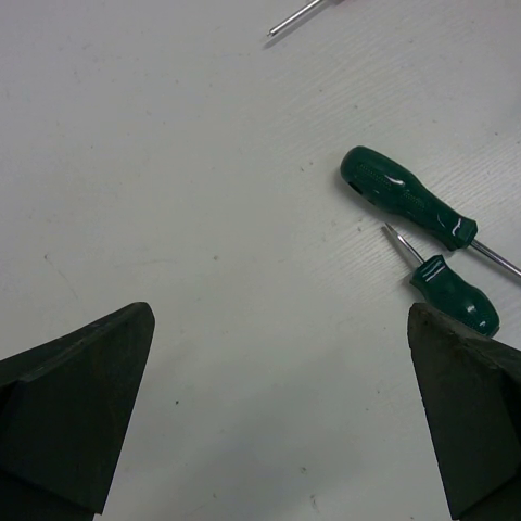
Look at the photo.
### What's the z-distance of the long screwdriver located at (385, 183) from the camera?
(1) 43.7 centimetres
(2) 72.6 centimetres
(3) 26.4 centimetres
3

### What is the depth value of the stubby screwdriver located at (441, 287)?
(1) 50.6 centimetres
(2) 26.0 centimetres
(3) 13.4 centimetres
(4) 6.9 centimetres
2

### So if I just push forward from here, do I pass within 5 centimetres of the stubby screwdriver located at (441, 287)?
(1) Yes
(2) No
2

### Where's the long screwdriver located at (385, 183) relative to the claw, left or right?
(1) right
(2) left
1

